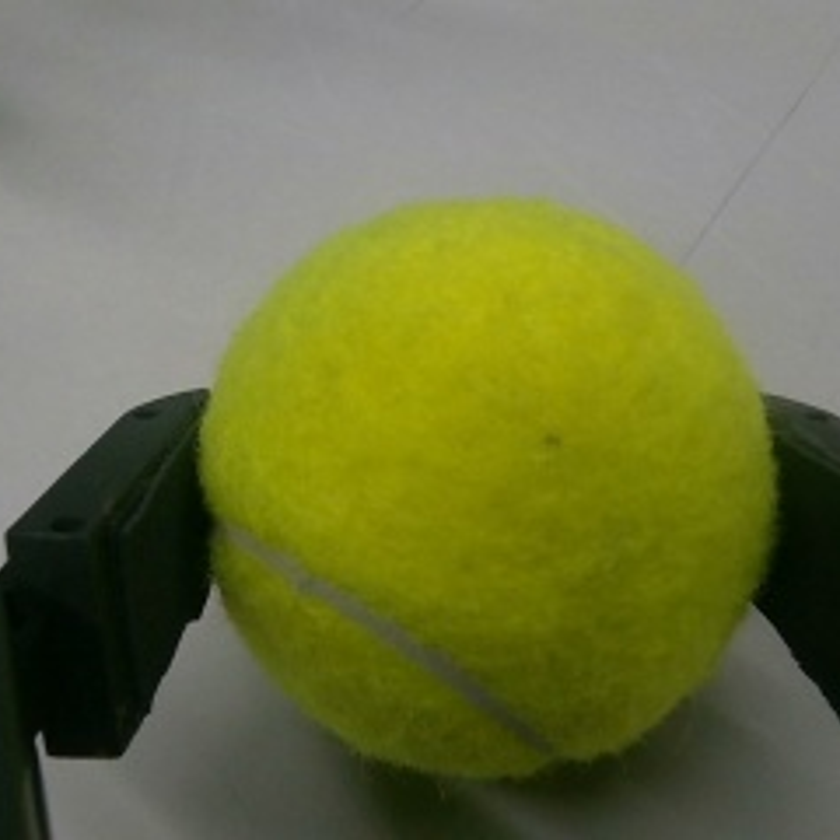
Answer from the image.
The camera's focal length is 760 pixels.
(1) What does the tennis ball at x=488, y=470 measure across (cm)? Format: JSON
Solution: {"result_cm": 5.3}
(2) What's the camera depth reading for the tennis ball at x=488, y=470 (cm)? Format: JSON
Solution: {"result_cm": 5.9}
